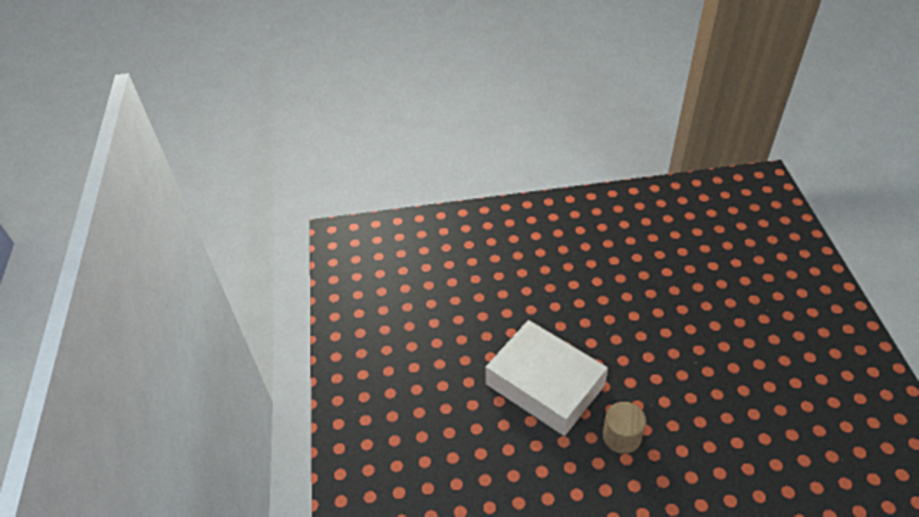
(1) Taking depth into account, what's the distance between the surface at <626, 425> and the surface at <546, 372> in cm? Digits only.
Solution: 13.9
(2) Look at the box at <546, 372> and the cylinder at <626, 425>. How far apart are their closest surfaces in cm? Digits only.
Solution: 3.8
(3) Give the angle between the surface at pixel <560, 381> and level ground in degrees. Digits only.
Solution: 0
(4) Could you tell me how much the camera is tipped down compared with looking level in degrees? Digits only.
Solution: 49
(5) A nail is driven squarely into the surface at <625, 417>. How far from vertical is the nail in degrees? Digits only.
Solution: 0
